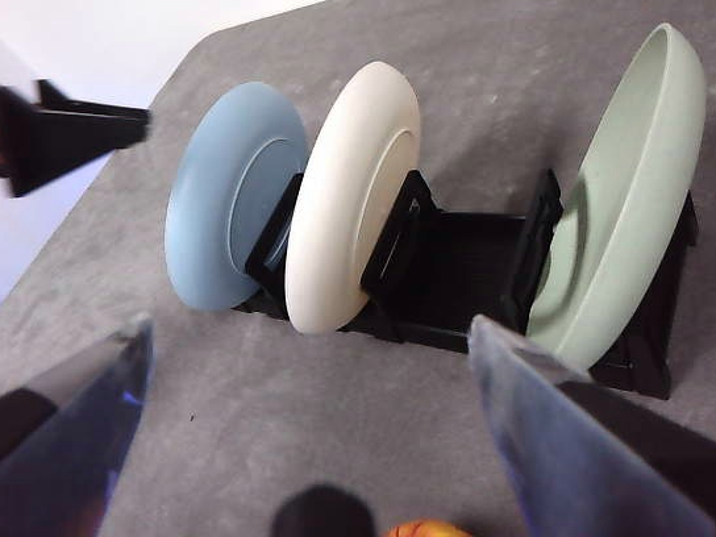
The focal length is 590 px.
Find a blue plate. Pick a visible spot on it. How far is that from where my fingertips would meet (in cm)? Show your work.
Where the fingertips would meet: at (314, 334), depth ≈ 13.4 cm
Blue plate: at (246, 148), depth ≈ 45.2 cm
Forward = object depth - fingertip depth = 45.2 - 13.4 = 31.8 cm
Right of the fingertips ≈ -5.2 cm
Down from the fingertips ≈ -8.0 cm
Total distance = √(forward² + right² + down²) = √(31.8² + (-5.2)² + (-8.0)²) = 33.2 cm
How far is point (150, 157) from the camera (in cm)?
89.8
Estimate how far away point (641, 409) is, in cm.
9.3
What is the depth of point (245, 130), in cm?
44.9
